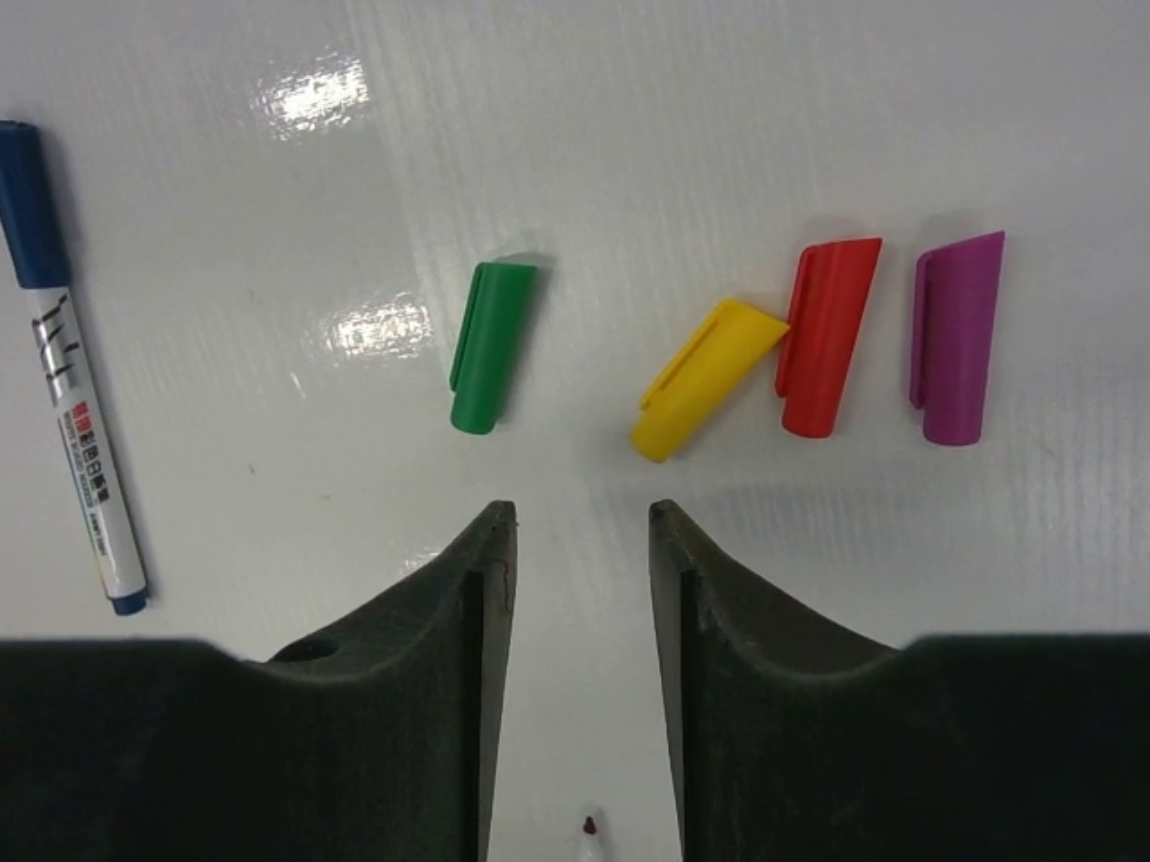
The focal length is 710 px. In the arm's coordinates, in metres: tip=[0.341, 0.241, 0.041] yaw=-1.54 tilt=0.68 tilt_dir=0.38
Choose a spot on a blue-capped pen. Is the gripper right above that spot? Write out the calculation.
Blue-capped pen: at (18, 196)
Where the gripper would land: (609, 480)
Error right in the image ~ -0.150 m
Error up in the image ~ 0.069 m
Image right, in the arm's axes = (cos(yaw), sin(yaw)) = (cos(-1.54), sin(-1.54)) = (0.031, -1.000)
Image up, in the arm's axes = (-sin(yaw), cos(yaw)) = (1.000, 0.031)
Move = error right * image right + error up * image up = -0.150 * (0.031, -1.000) + 0.069 * (1.000, 0.031) = (0.064, 0.152) m
Target = tip + move = (0.341, 0.241) + (0.064, 0.152) = (0.405, 0.393) m
Length of the move = sqrt(0.064**2 + 0.152**2) = 0.165 m
Lined up (within 0.02 m)? 0.165 >= 0.02, so no
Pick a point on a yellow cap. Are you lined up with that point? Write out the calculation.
Yellow cap: at (737, 333)
Where the gripper would land: (609, 480)
Error right in the image ~ 0.030 m
Error up in the image ~ 0.037 m
Image right, in the arm's axes = (cos(yaw), sin(yaw)) = (cos(-1.54), sin(-1.54)) = (0.031, -1.000)
Image up, in the arm's axes = (-sin(yaw), cos(yaw)) = (1.000, 0.031)
Move = error right * image right + error up * image up = 0.030 * (0.031, -1.000) + 0.037 * (1.000, 0.031) = (0.038, -0.029) m
Target = tip + move = (0.341, 0.241) + (0.038, -0.029) = (0.379, 0.212) m
Length of the move = sqrt(0.038**2 + (-0.029)**2) = 0.048 m
Lined up (within 0.02 m)? 0.048 >= 0.02, so no
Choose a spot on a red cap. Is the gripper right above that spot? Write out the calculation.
Red cap: at (836, 270)
Where the gripper would land: (609, 480)
Error right in the image ~ 0.049 m
Error up in the image ~ 0.050 m
Image right, in the arm's axes = (cos(yaw), sin(yaw)) = (cos(-1.54), sin(-1.54)) = (0.031, -1.000)
Image up, in the arm's axes = (-sin(yaw), cos(yaw)) = (1.000, 0.031)
Move = error right * image right + error up * image up = 0.049 * (0.031, -1.000) + 0.050 * (1.000, 0.031) = (0.052, -0.047) m
Target = tip + move = (0.341, 0.241) + (0.052, -0.047) = (0.393, 0.194) m
Length of the move = sqrt(0.052**2 + (-0.047)**2) = 0.070 m
Lined up (within 0.02 m)? 0.070 >= 0.02, so no
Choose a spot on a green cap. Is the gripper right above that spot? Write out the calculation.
Green cap: at (496, 313)
Where the gripper would land: (609, 480)
Error right in the image ~ -0.023 m
Error up in the image ~ 0.041 m
Image right, in the arm's axes = (cos(yaw), sin(yaw)) = (cos(-1.54), sin(-1.54)) = (0.031, -1.000)
Image up, in the arm's axes = (-sin(yaw), cos(yaw)) = (1.000, 0.031)
Move = error right * image right + error up * image up = -0.023 * (0.031, -1.000) + 0.041 * (1.000, 0.031) = (0.040, 0.024) m
Target = tip + move = (0.341, 0.241) + (0.040, 0.024) = (0.381, 0.265) m
Length of the move = sqrt(0.040**2 + 0.024**2) = 0.047 m
Lined up (within 0.02 m)? 0.047 >= 0.02, so no
